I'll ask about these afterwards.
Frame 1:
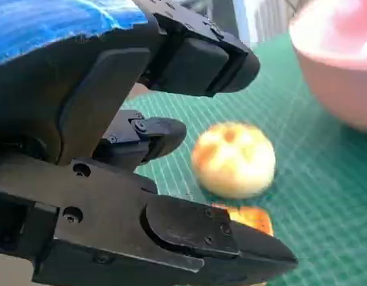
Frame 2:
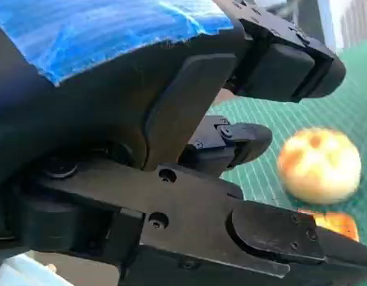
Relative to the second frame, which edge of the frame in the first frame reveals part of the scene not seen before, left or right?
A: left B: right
B
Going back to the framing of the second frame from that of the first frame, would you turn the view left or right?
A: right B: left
B
